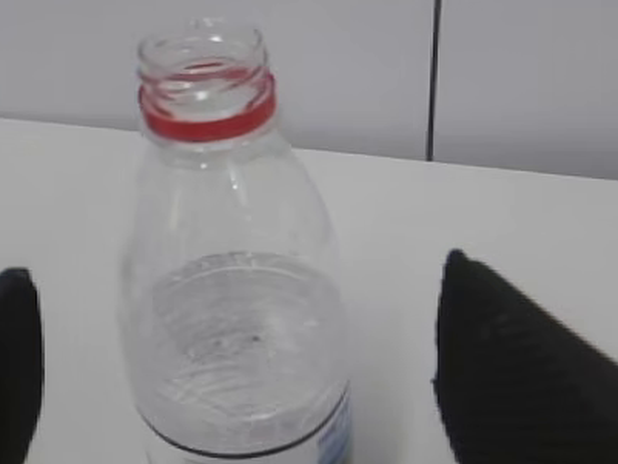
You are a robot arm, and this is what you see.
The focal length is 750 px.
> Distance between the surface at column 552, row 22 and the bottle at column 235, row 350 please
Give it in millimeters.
370 mm
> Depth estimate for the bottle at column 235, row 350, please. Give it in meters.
0.186 m
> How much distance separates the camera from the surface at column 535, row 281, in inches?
17.0 in
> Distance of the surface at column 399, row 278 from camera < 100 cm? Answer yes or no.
yes
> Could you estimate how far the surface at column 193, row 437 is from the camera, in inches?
7.7 in
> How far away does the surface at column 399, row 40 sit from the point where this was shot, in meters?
0.501 m
